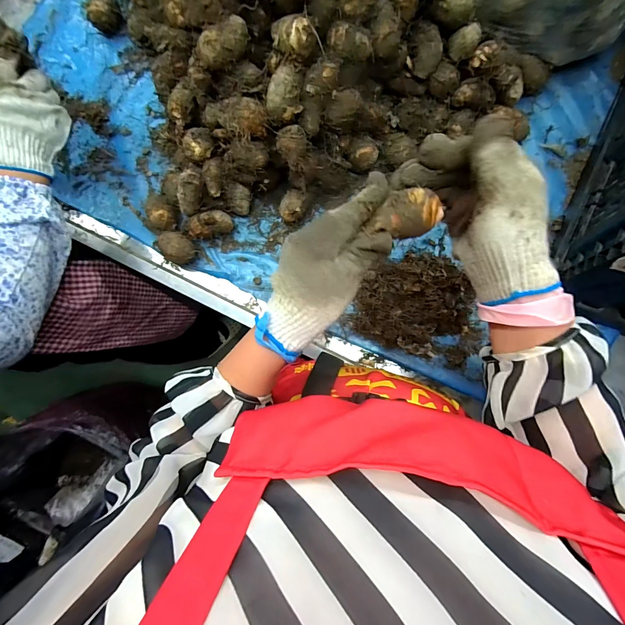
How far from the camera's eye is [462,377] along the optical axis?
466 mm

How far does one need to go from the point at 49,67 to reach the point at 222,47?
0.434m

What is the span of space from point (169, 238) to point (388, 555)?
0.467 metres

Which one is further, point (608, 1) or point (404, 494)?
point (608, 1)

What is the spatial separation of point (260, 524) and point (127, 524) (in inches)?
3.97

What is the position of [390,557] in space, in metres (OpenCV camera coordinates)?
(0.039, 0.121, 0.164)

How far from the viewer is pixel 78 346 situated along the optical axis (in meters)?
0.554

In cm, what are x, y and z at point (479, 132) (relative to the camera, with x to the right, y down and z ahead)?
(12.4, -13.3, 24.2)

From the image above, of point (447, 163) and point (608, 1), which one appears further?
point (608, 1)

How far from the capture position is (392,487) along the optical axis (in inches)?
7.69

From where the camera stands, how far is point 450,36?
42.6 centimetres

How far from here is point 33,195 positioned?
404mm

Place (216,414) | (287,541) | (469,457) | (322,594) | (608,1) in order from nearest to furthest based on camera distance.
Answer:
(322,594) → (287,541) → (469,457) → (216,414) → (608,1)

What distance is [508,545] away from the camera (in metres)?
0.167

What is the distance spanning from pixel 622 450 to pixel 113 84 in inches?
32.00

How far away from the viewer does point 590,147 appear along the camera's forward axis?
47.7 cm

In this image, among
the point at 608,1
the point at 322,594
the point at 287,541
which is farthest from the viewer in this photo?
the point at 608,1

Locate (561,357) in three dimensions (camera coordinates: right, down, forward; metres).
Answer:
(0.195, 0.035, 0.256)

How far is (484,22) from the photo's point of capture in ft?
1.409

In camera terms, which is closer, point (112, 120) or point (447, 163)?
point (447, 163)

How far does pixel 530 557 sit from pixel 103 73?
0.813 meters

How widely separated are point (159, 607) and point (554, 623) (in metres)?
0.171

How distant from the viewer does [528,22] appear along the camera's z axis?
40.9cm
